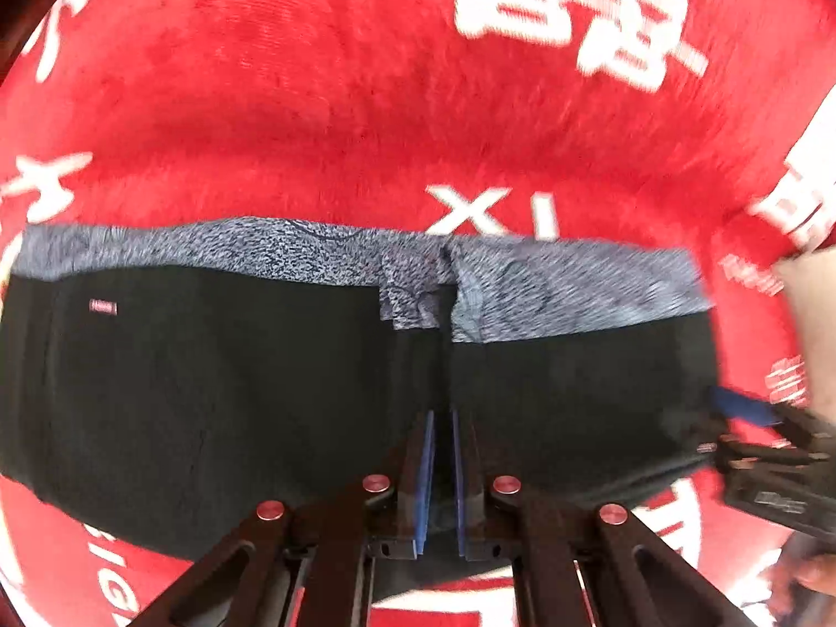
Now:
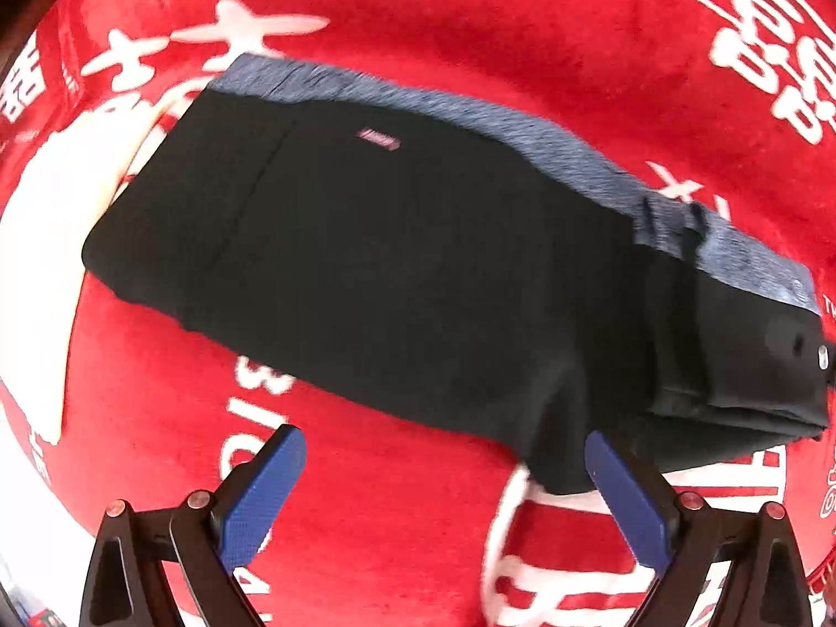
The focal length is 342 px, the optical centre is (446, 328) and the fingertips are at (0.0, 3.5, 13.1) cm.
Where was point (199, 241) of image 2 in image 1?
[30, 426]
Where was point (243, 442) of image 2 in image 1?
[109, 575]
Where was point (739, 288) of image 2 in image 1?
[539, 337]
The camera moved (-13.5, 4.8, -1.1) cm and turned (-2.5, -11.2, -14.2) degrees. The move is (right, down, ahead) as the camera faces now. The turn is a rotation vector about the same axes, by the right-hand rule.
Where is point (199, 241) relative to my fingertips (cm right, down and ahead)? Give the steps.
Same point in image 1: (30, 426)
Lens distortion: too large to triangulate
Depth by eye ≈ 16.4 cm
Right of the camera ≈ -15.1 cm
Down from the camera ≈ -5.3 cm
From the fingertips = (right, down, depth) - fingertips = (-15.1, -5.3, 16.4) - (0.0, 3.5, 13.1) = (-15.1, -8.8, 3.3) cm
Would closing now pinch that exact spot? no
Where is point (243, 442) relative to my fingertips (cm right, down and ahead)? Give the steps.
Same point in image 1: (109, 575)
Lens distortion: too large to triangulate
Depth by eye ≈ 15.1 cm
Right of the camera ≈ -10.8 cm
Down from the camera ≈ 6.1 cm
From the fingertips = (right, down, depth) - fingertips = (-10.8, 6.1, 15.1) - (0.0, 3.5, 13.1) = (-10.8, 2.6, 2.0) cm
Would closing now pinch that exact spot? no
